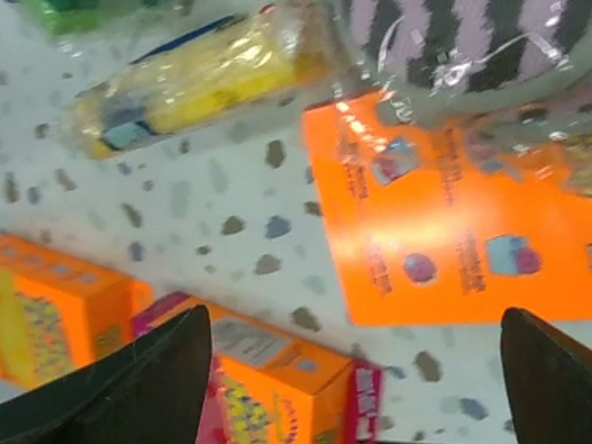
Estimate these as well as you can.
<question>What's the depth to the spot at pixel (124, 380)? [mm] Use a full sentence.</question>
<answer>The spot at pixel (124, 380) appears at a camera distance of 100 mm.</answer>
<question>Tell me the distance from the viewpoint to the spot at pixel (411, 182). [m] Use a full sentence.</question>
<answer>Relative to the camera, the spot at pixel (411, 182) sits at a depth of 0.249 m.</answer>
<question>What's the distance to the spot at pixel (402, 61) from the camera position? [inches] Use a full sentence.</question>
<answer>Along the camera's viewing axis, the spot at pixel (402, 61) is 7.2 in out.</answer>
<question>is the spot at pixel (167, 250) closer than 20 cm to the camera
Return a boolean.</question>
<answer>false</answer>
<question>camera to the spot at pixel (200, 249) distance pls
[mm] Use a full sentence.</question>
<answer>Measured from the camera, the spot at pixel (200, 249) is 388 mm away.</answer>
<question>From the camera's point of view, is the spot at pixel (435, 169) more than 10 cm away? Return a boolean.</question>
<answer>true</answer>
